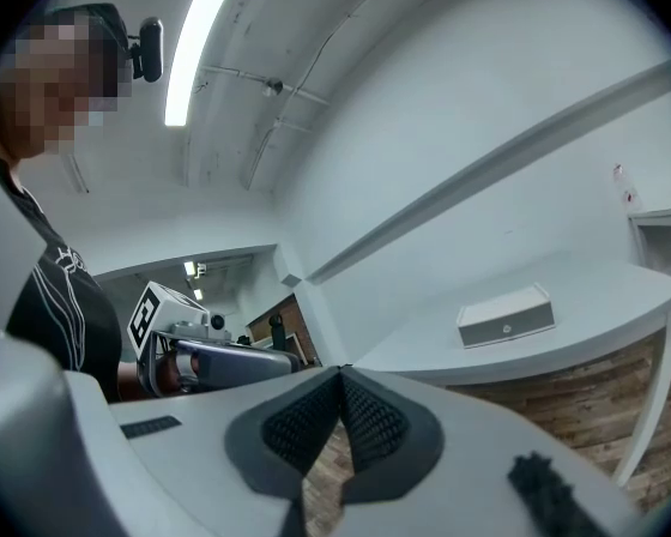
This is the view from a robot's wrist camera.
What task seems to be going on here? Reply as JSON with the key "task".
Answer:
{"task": "a person seems to be using hand-held gripper devices, perhaps to record a demonstration; the exact goal is unclear"}
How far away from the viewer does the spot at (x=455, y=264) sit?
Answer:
1.13 m.
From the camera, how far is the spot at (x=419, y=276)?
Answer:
1.35 m.
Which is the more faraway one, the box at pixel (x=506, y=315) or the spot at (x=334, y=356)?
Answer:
The spot at (x=334, y=356).
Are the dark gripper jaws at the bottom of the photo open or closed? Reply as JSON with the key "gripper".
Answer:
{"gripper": "closed"}
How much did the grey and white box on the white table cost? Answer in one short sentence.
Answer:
The photo can't tell us what the box cost.
